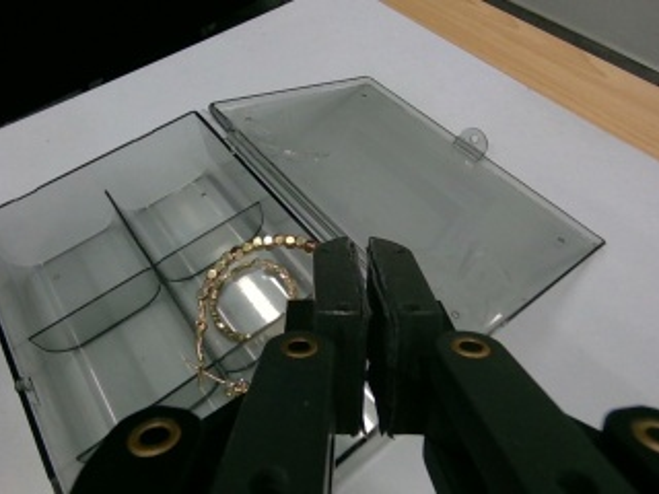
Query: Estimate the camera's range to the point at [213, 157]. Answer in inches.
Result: 10.0 in
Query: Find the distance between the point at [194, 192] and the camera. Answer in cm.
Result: 26.1 cm
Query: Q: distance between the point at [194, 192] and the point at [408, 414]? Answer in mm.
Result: 214 mm
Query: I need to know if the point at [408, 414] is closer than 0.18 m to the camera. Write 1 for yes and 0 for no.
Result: 1
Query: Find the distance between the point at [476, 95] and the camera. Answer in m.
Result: 0.301 m
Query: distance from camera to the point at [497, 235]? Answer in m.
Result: 0.232 m
